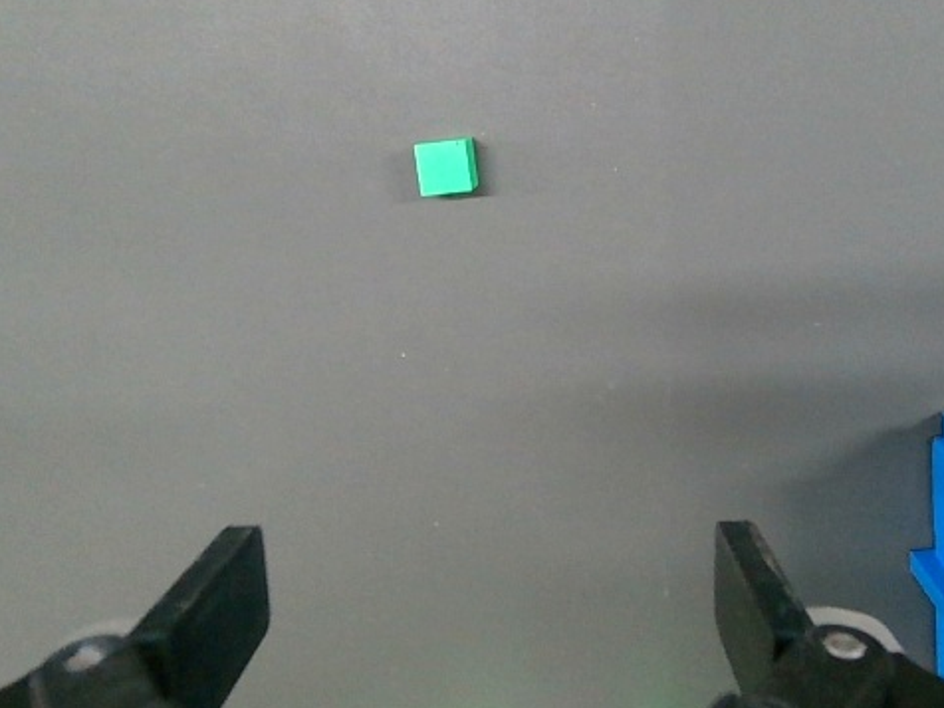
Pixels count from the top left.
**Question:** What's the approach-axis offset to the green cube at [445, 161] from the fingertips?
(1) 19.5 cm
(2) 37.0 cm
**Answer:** 2

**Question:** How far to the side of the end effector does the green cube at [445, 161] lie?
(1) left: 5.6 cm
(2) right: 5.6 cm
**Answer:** 1

